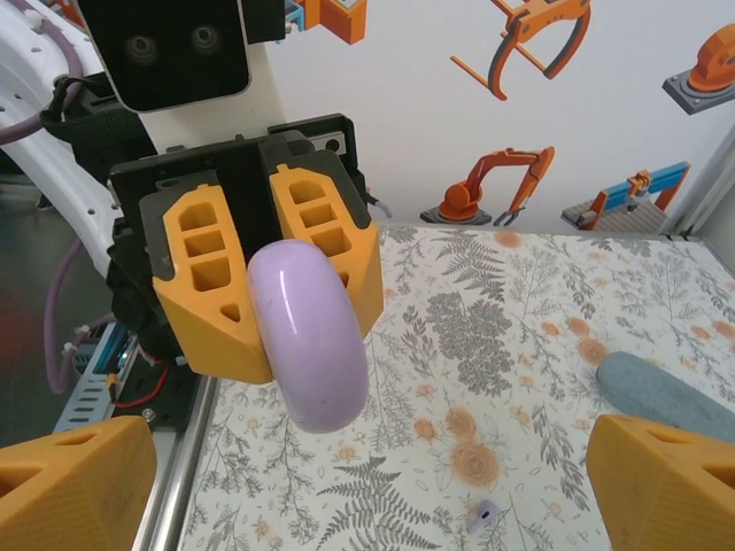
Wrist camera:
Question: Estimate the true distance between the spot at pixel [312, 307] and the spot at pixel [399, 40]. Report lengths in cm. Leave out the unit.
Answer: 57.7

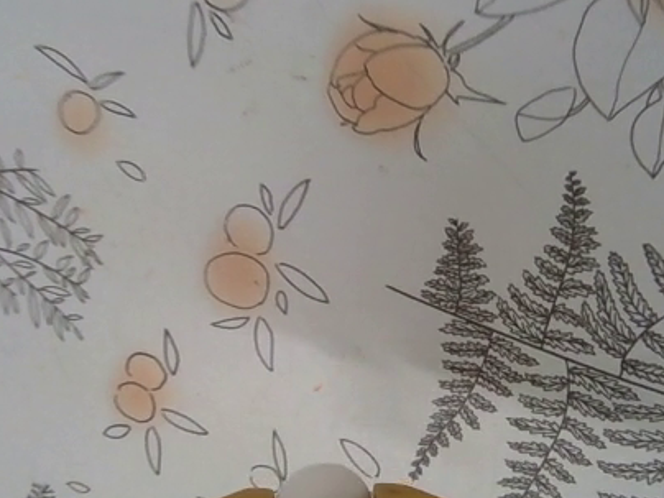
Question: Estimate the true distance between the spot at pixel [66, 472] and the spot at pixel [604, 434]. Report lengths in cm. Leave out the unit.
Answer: 11.3

